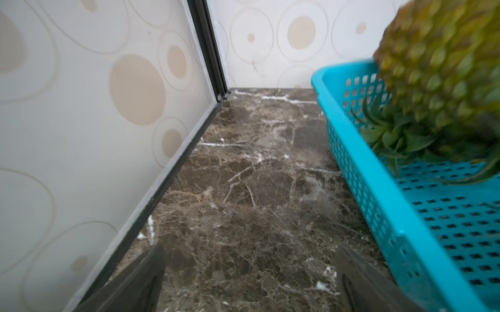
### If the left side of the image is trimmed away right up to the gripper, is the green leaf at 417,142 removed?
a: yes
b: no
b

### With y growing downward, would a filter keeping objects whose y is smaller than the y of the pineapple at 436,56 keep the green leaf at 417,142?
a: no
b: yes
a

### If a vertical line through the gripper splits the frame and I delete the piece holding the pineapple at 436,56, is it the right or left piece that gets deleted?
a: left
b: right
b

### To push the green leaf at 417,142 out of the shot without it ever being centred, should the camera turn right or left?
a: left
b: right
a

